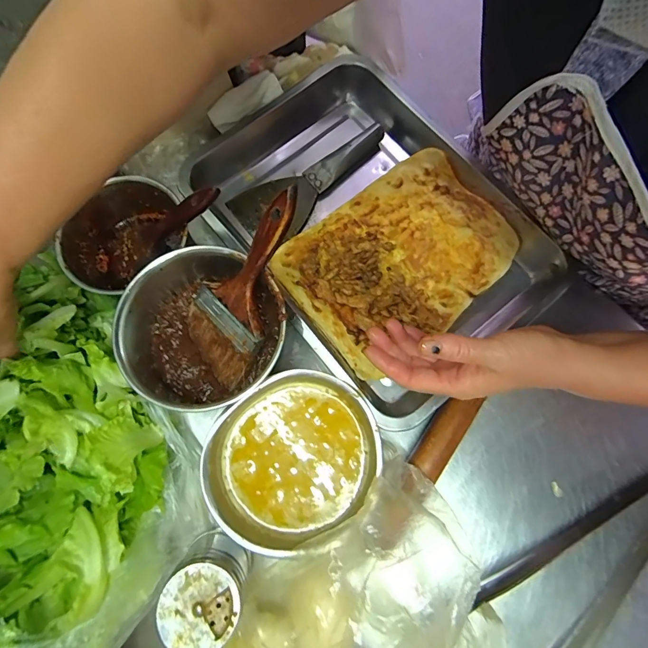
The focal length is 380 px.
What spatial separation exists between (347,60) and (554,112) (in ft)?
1.07

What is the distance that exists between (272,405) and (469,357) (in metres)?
0.19

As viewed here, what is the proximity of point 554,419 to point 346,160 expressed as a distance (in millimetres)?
385

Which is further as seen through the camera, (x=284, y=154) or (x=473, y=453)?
(x=284, y=154)

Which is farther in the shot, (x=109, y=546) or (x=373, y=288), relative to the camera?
(x=373, y=288)

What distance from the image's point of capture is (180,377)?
39.2 cm

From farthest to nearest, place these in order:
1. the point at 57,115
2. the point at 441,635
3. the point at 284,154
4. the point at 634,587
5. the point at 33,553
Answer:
the point at 284,154 > the point at 634,587 > the point at 33,553 > the point at 441,635 > the point at 57,115

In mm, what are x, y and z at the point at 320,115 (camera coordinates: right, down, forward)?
(-5, -276, 501)

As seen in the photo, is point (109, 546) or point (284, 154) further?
point (284, 154)

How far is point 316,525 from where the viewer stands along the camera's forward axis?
339 millimetres

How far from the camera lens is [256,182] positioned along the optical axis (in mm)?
489

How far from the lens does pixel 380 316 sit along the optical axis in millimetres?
432

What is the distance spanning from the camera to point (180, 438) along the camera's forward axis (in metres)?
0.37

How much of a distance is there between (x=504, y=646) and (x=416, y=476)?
18.1cm

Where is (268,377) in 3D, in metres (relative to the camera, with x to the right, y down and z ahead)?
(-0.051, 0.049, 0.346)

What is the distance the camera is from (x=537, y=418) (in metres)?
0.41

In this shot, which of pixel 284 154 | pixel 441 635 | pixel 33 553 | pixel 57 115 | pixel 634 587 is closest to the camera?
pixel 57 115

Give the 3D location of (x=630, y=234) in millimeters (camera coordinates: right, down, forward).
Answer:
(174, -51, 216)

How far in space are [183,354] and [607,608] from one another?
47.4cm

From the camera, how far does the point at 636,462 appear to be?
0.39 meters

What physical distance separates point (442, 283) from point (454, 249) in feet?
0.15

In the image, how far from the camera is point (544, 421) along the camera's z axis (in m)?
0.41

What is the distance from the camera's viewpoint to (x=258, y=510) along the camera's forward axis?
345 millimetres
